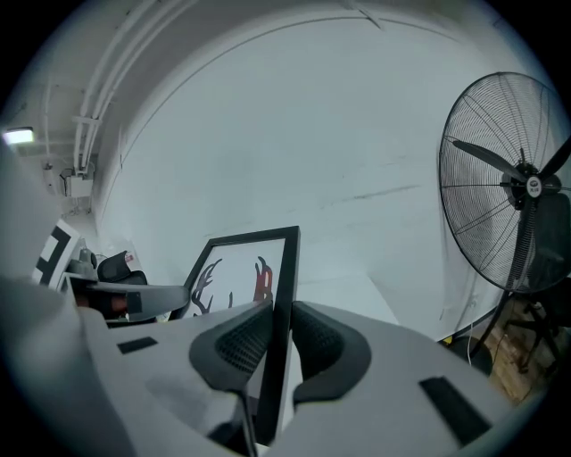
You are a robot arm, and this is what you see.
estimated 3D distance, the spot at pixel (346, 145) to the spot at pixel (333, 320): 52 centimeters.
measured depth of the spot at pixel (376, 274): 47 centimeters.
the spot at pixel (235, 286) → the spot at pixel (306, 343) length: 9 centimeters.
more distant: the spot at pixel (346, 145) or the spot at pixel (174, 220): The spot at pixel (174, 220).
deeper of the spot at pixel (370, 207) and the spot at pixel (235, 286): The spot at pixel (370, 207).
